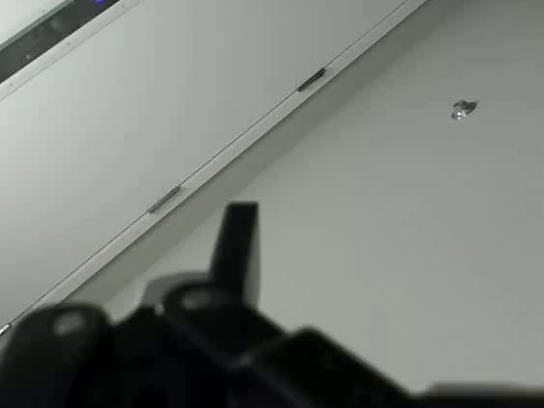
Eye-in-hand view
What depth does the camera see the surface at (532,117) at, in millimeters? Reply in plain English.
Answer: Measured from the camera, the surface at (532,117) is 1408mm away.
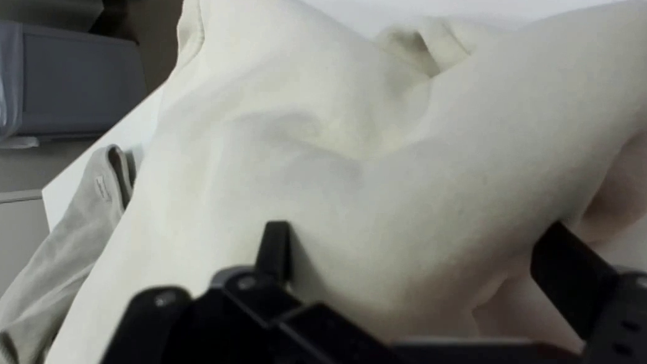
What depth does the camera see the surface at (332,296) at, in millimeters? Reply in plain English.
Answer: Measured from the camera, the surface at (332,296) is 140mm away.
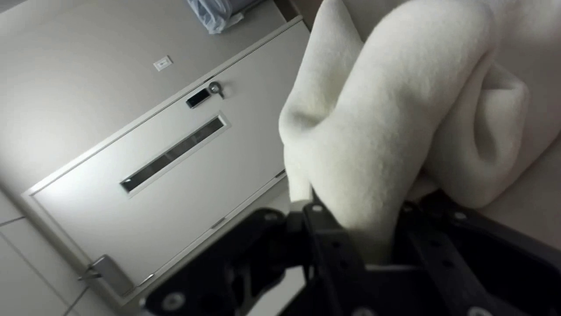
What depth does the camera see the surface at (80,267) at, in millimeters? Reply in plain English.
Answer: Measured from the camera, the surface at (80,267) is 2317mm away.
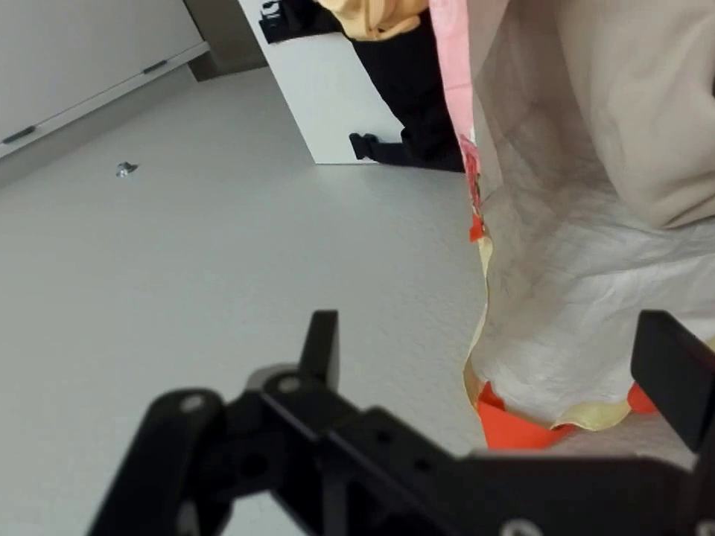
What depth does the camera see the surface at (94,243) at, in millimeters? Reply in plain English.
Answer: Measured from the camera, the surface at (94,243) is 1219mm away.
